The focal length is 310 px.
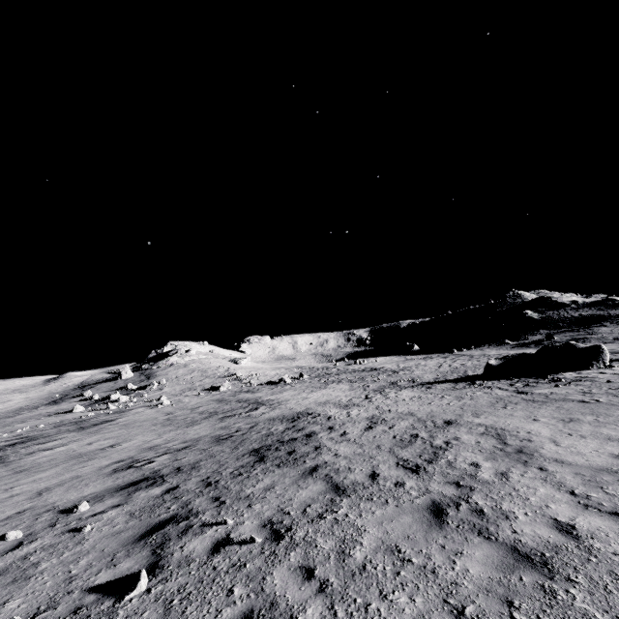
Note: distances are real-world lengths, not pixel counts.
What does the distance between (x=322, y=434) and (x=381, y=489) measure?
261 inches

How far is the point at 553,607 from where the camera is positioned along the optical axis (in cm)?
350

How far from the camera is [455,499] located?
20.7 feet

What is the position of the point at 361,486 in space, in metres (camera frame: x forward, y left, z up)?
(7.54, -1.26, -4.33)

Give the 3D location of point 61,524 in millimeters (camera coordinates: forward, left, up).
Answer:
(7504, 6015, -5218)

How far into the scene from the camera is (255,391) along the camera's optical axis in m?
44.7

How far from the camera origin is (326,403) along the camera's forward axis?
930 inches

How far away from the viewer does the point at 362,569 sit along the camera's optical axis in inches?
179

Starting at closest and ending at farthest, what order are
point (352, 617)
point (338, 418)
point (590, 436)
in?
1. point (352, 617)
2. point (590, 436)
3. point (338, 418)

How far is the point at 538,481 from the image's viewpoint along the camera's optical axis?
666 cm

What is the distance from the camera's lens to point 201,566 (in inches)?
202

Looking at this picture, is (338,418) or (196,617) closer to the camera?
(196,617)

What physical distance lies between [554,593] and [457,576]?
1.06 meters

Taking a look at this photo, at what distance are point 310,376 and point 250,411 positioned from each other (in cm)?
3477

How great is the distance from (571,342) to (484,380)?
848 centimetres

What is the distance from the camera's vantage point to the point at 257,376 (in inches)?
2638

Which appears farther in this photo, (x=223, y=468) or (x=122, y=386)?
(x=122, y=386)

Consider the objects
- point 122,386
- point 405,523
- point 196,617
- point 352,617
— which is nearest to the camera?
point 352,617

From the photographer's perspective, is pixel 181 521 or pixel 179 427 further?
pixel 179 427

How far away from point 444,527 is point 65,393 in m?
97.1

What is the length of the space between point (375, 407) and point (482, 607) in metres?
15.8

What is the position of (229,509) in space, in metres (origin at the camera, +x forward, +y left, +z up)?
(7.20, 1.86, -4.65)

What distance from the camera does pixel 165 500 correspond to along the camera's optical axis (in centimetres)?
822
